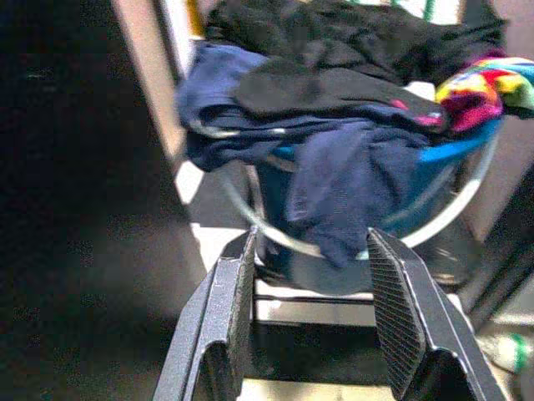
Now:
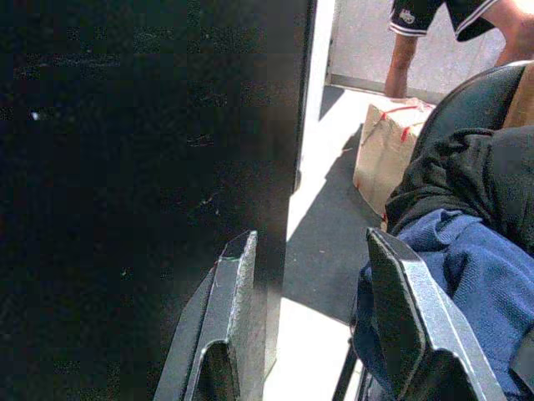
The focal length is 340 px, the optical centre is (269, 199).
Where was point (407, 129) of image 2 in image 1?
hidden
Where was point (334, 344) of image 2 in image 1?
hidden
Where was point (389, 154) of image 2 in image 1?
hidden
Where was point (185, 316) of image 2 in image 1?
on the gripper
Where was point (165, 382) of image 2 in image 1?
on the gripper
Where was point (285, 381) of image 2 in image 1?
hidden
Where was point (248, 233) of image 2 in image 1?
on the gripper
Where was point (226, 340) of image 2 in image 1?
on the gripper
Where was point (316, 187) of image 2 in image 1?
hidden
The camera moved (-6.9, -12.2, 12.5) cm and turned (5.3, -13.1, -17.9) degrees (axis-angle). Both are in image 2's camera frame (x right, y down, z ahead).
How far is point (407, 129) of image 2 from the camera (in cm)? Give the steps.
Same point in image 1: hidden, so can't triangulate
Depth by eye ≈ 100.6 cm
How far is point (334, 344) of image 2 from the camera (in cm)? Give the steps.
Same point in image 1: hidden, so can't triangulate
Depth by eye ≈ 85.1 cm
